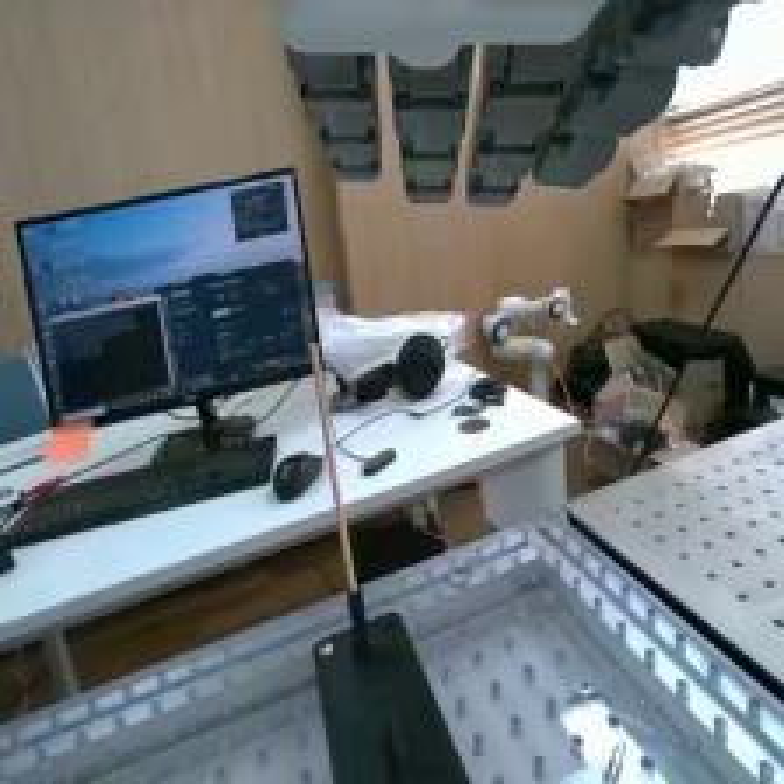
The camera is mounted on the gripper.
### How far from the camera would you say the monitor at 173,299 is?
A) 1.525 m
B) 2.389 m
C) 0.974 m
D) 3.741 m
C)

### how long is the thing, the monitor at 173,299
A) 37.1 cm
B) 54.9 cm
B)

